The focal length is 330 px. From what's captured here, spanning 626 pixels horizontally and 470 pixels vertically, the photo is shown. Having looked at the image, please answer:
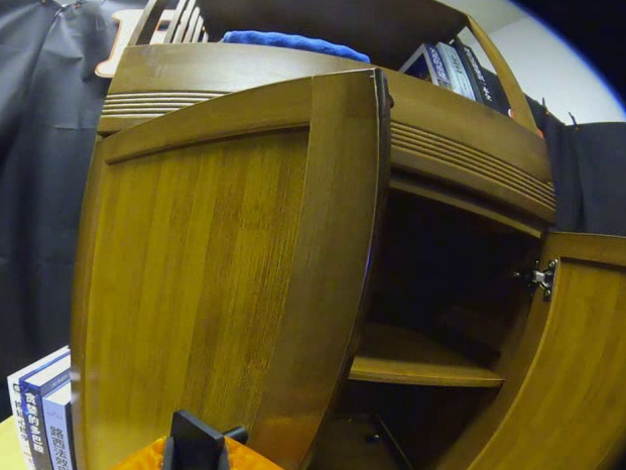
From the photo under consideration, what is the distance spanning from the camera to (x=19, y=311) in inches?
17.25

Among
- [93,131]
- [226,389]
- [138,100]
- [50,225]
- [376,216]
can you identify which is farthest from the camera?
[93,131]

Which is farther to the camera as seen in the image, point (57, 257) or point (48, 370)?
point (57, 257)

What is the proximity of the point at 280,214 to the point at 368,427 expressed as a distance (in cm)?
58.2

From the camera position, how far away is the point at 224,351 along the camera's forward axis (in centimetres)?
14.4

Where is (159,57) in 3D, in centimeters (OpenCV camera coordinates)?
(-12.7, -21.3, 25.8)

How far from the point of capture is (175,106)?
9.99 inches

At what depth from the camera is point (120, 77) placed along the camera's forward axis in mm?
253

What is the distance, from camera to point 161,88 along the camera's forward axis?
0.25 m

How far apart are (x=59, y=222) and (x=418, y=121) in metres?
0.69

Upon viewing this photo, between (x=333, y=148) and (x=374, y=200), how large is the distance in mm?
29

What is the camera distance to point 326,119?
0.13m

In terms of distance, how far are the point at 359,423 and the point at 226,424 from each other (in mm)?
525

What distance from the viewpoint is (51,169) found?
0.53 m

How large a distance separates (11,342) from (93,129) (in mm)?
613

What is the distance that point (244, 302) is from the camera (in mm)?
146

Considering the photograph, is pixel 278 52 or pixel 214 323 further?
pixel 278 52

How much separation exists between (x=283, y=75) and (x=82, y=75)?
0.74 metres

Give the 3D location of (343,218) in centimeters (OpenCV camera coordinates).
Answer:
(1.2, -0.7, 12.1)

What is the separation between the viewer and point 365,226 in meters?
0.12

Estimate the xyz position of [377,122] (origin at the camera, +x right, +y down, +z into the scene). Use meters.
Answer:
(0.028, -0.049, 0.119)

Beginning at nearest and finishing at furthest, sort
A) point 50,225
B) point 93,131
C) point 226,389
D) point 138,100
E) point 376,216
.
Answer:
1. point 376,216
2. point 226,389
3. point 138,100
4. point 50,225
5. point 93,131

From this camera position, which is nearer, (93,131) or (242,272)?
(242,272)
